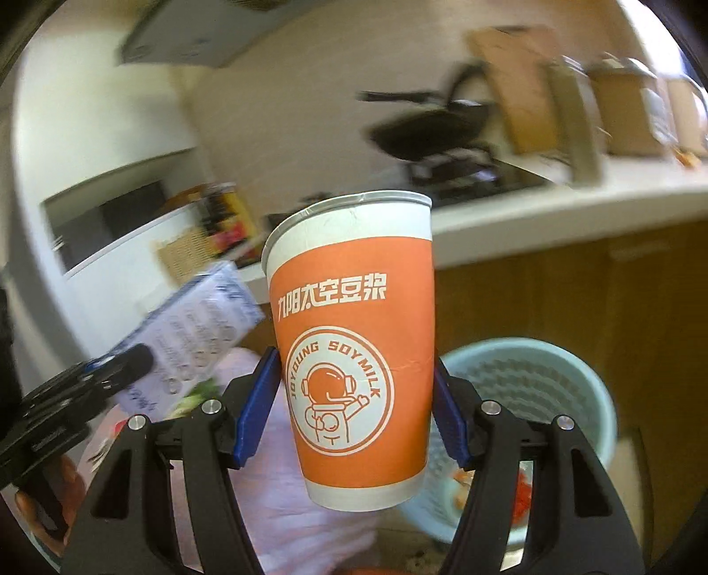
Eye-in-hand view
At what distance from the camera does the carton at (194, 323) appear, in millimetres? Tell me briefly.
157 millimeters, roughly.
What's the length of the vector from the surface at (358, 520) to the carton at (194, 323), in millimetres? Tell me briefly.
About 317 millimeters apart.
What's the range from the camera to the surface at (358, 520), in millimetres? Tell me briefly.
258 millimeters.
Which has the larger depth value, the surface at (535, 318) or the surface at (327, 415)? Tell me briefly.
The surface at (535, 318), it's more distant.
At what distance from the camera does the surface at (186, 249) appear, in millimetres? Tell me briefly.
The depth is 789 millimeters.
Distance from camera to the surface at (519, 173): does it exceed 1000 millimeters?
nope
Give me the range from the camera to the surface at (484, 105). Measure in millimetres. Tell me briefly.
Maybe 381 millimeters.
